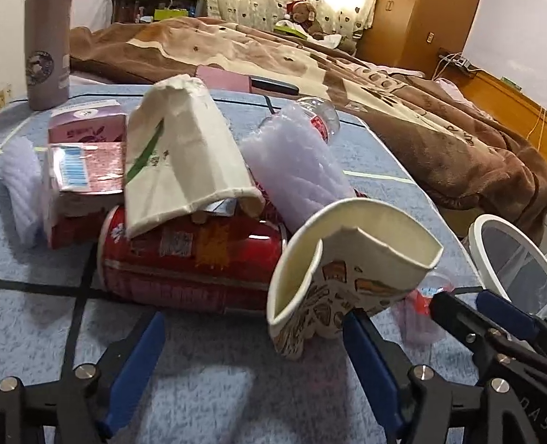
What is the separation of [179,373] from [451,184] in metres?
0.788

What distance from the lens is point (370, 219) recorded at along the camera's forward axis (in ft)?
0.353

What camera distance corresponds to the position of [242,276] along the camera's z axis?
0.127 meters

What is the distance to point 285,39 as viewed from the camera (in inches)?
55.64

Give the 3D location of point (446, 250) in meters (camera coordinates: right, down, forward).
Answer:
(0.169, 0.025, 0.250)

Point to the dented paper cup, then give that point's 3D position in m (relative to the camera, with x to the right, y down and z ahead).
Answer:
(348, 269), at (0.031, 0.020, 0.119)

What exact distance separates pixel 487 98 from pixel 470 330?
1.997 metres

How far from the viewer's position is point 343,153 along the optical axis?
0.340 meters

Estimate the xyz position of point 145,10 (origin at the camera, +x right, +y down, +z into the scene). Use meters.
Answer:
(-0.977, -1.725, 1.734)

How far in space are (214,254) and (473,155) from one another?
915mm

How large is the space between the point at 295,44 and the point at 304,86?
79.5 cm

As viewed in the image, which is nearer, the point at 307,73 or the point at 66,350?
the point at 66,350

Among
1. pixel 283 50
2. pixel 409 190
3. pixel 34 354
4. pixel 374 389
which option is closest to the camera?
pixel 374 389

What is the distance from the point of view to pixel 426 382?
65 millimetres

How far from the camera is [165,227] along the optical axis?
121mm

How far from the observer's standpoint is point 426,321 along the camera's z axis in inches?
6.40

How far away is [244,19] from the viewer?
2.117 metres

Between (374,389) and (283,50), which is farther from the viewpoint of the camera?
(283,50)
